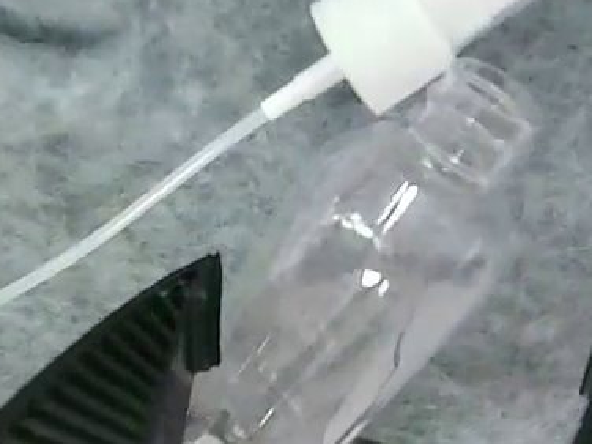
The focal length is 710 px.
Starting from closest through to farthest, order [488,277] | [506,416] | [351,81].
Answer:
[351,81]
[488,277]
[506,416]

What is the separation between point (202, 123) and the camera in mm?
150

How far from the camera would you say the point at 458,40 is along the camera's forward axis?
0.123 metres

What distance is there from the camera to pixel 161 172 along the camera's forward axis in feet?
0.516

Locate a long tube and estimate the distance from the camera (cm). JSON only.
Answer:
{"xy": [435, 3], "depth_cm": 12.0}

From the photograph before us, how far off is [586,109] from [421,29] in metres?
0.048

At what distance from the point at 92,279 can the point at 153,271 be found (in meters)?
0.016

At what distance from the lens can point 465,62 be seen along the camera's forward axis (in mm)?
141

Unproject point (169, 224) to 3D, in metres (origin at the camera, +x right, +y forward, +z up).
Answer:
(-0.030, 0.165, -0.001)

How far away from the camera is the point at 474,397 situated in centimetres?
20.0

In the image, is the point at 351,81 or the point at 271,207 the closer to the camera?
the point at 351,81

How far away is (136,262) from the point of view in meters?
0.172

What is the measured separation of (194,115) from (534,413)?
129mm

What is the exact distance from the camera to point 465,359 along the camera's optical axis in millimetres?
191

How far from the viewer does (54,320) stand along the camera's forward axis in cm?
18.5

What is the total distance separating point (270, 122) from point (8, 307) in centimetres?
8.7

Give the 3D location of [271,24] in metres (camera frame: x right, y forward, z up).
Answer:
(-0.005, 0.137, 0.039)

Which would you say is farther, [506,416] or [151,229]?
[506,416]
